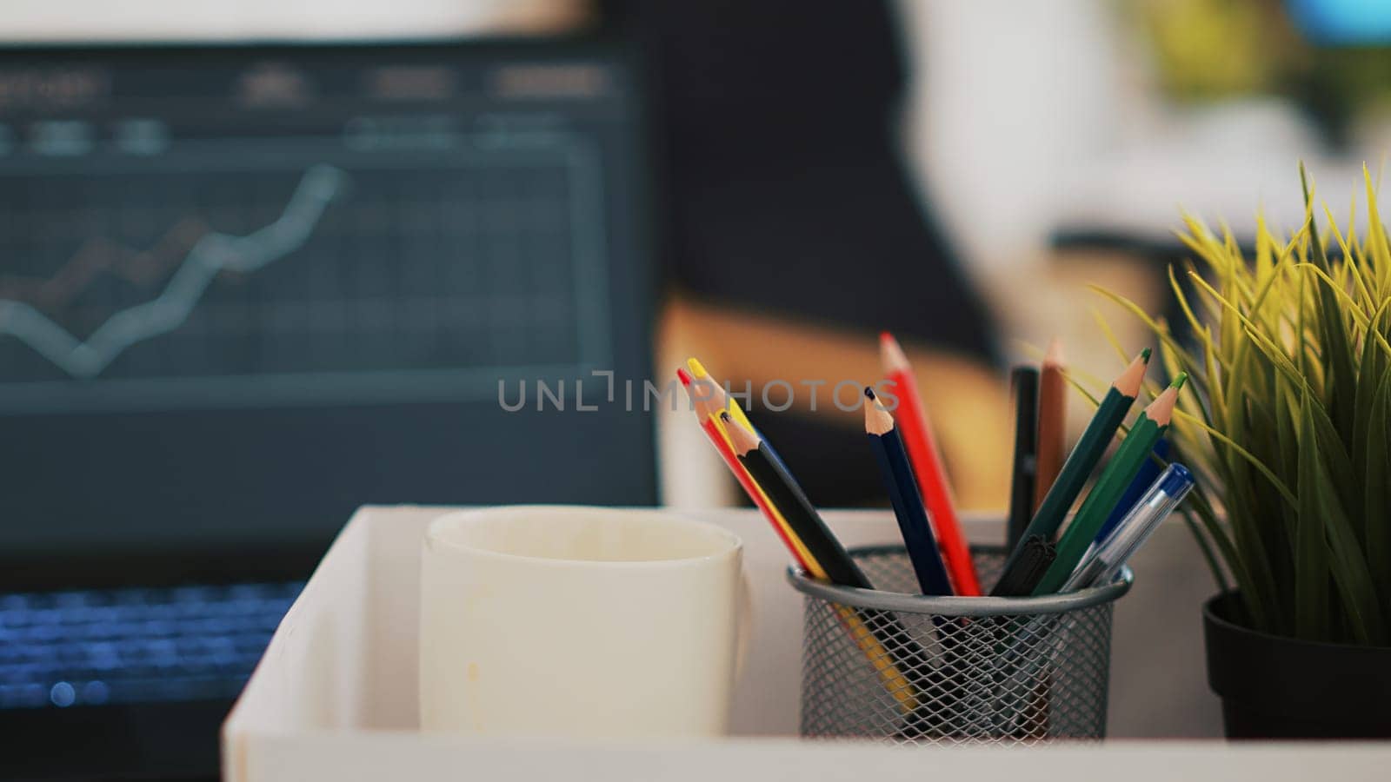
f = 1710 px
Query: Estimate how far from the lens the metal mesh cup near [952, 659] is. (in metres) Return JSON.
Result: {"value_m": 0.443}
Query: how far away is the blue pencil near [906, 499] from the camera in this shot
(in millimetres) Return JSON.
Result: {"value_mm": 445}
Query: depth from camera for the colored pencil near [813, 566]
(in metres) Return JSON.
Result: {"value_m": 0.453}
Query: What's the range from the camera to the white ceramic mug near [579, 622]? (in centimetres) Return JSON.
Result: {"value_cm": 41.5}
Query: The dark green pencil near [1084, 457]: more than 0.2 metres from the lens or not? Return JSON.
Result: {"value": true}
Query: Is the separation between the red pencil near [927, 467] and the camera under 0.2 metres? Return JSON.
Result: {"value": false}
